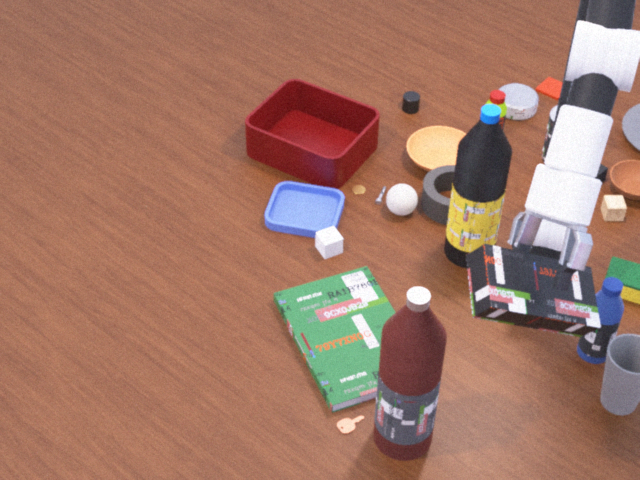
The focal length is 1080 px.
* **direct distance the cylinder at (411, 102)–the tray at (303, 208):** 0.36 meters
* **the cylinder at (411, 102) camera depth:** 2.15 meters
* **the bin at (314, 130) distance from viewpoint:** 2.13 meters
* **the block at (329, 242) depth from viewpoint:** 1.86 meters
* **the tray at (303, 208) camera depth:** 1.97 meters
